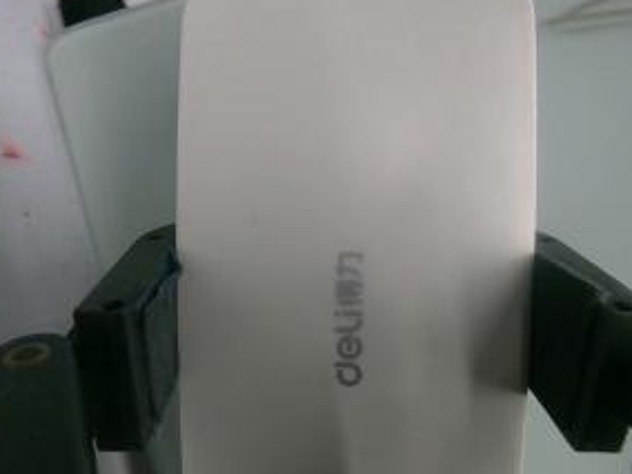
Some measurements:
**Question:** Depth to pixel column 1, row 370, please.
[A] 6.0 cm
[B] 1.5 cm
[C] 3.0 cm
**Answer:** A

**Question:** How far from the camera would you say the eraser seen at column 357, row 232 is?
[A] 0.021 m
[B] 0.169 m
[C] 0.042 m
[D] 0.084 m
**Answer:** D

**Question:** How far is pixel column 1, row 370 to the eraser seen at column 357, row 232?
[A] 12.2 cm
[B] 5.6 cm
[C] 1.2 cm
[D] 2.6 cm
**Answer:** B

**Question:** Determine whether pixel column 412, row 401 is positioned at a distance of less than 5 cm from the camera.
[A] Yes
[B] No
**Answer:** B

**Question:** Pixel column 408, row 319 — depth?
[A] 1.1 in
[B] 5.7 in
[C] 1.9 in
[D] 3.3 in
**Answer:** D

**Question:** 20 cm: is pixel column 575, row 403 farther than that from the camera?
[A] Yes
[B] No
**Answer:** B

